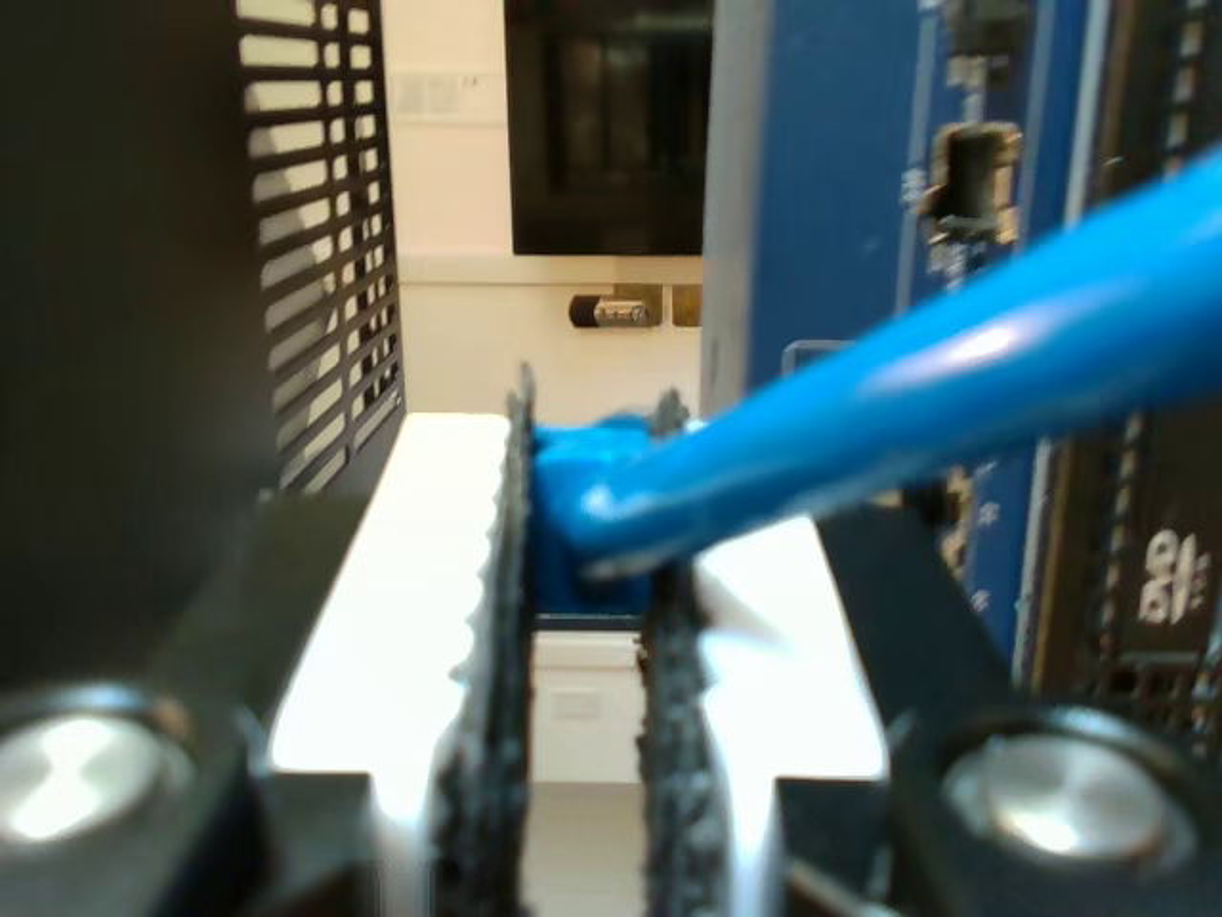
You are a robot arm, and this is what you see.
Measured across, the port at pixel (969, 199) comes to 1 centimetre.
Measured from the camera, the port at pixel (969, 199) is 16 centimetres away.
